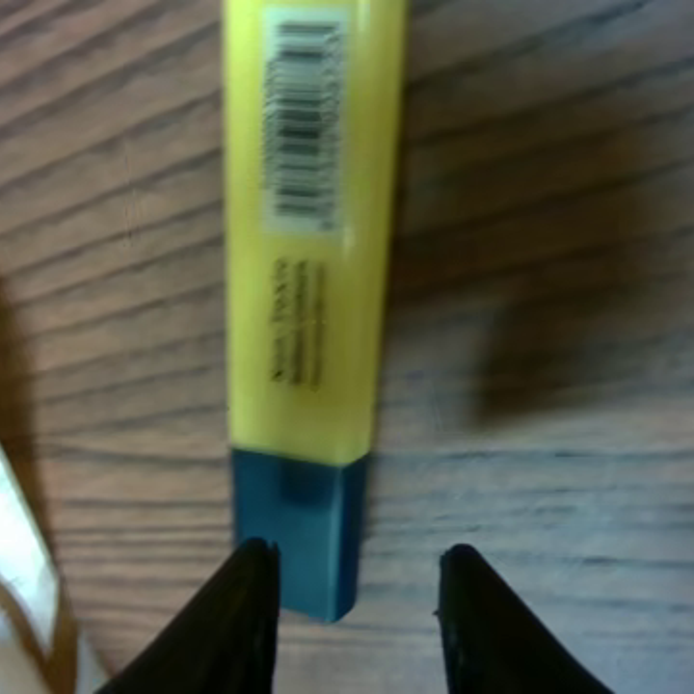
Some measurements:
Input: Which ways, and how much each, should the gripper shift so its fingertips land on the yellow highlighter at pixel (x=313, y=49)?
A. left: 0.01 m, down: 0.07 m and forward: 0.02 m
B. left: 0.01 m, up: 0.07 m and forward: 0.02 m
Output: B
